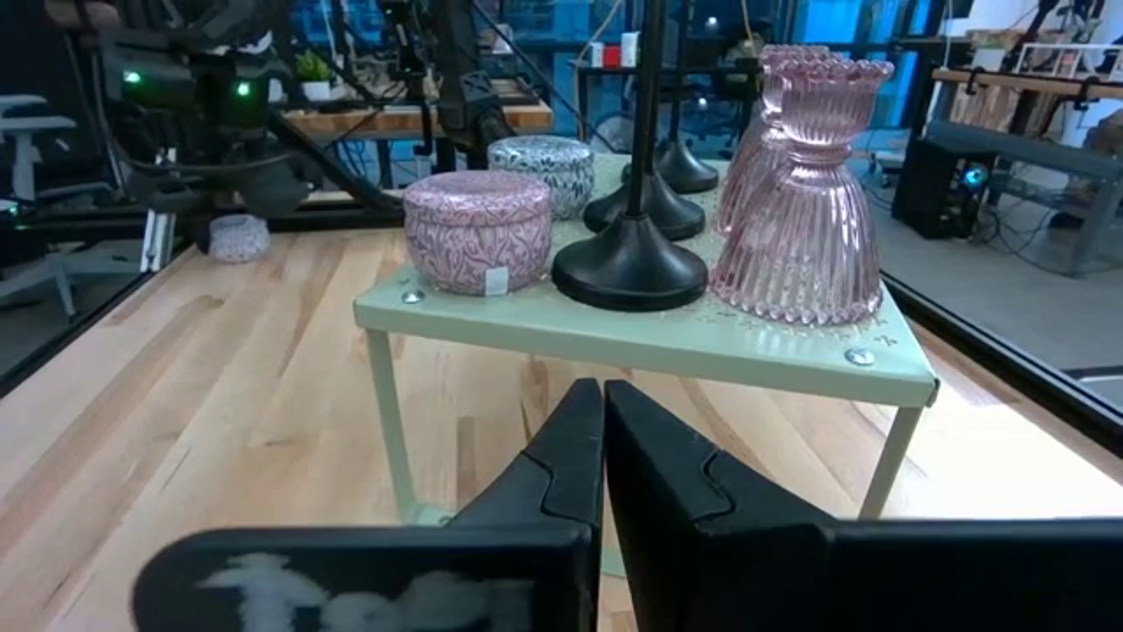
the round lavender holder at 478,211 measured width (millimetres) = 59
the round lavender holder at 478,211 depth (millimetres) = 221
